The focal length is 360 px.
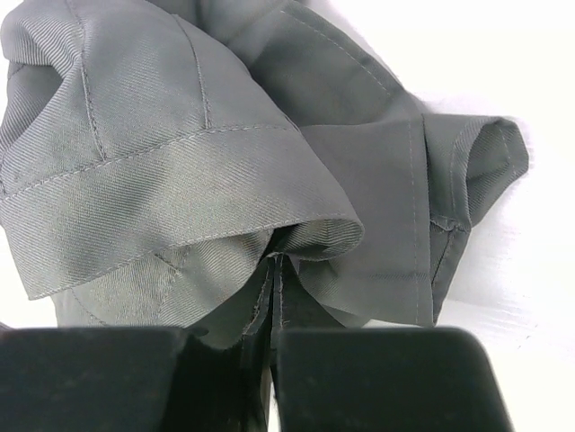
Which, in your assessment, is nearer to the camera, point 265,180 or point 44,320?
point 265,180

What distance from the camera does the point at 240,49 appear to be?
0.192m

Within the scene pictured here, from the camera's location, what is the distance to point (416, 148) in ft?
0.523

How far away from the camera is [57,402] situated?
3.0cm

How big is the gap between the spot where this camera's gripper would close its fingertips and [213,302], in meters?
0.034

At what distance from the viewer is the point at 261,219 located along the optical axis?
0.111 meters

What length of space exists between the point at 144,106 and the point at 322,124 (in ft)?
0.315

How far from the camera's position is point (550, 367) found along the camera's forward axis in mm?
179

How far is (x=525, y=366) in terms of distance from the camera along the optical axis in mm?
185

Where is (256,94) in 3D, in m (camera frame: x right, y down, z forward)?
(-0.013, -0.050, 0.141)

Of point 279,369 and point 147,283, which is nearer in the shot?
point 279,369

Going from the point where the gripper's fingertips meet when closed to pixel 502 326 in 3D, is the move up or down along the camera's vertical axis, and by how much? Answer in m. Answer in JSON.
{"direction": "down", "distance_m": 0.037}

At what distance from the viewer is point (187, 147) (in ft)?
0.383

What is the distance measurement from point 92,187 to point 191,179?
0.113 ft

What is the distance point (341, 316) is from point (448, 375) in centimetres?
17.0

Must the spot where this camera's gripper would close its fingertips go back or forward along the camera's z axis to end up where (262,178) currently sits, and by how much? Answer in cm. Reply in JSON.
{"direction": "back", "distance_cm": 3.4}

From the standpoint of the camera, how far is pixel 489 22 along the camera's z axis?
15.0 centimetres

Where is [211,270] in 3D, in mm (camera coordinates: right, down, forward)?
(-33, 22, 153)

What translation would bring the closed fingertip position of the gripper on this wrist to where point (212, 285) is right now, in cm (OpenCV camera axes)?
(-2.8, 1.0, 0.5)

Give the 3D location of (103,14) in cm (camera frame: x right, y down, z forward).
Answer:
(-7.6, -8.3, 14.3)

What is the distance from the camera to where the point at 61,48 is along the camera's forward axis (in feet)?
0.462

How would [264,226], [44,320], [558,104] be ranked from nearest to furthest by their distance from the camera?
[264,226]
[558,104]
[44,320]

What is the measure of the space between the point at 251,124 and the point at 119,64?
5.5 centimetres

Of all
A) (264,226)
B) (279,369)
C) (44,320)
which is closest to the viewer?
(279,369)

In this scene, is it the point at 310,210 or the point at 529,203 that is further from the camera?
the point at 529,203

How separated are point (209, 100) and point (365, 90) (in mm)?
85
